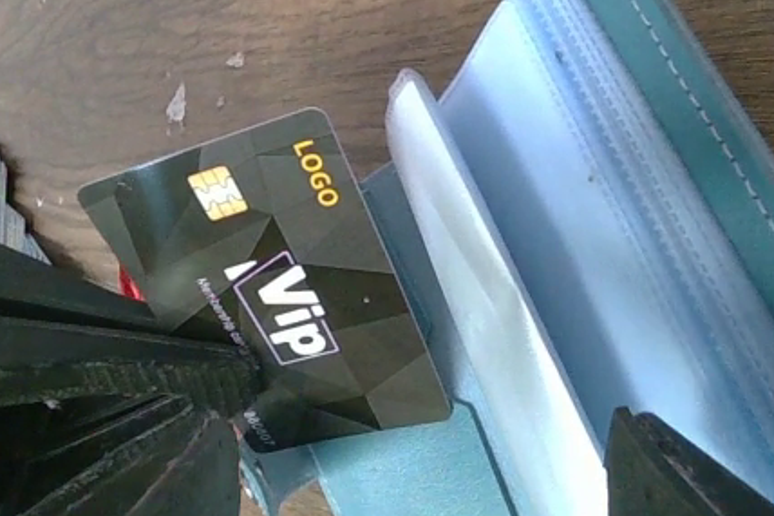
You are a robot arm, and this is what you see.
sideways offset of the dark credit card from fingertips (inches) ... 1.4 left
